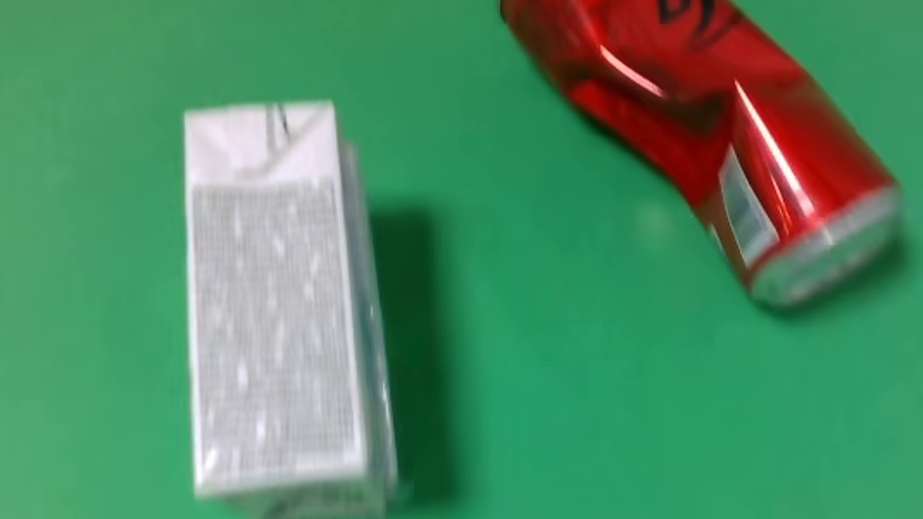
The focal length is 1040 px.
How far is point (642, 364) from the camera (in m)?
0.340
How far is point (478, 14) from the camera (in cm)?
36.9
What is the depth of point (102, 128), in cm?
34.0
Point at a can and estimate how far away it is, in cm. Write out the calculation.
Location: (649, 50)
Opposite edges: (645, 158), (771, 40)
Span in pixels = √((771 − 645)² + (158 − 40)²) = 173 px
Real span ≈ 5.3 cm
Distance = focal length × real span ÷ span in pixels = 1040 × 5.3 ÷ 173 = 31.9 cm
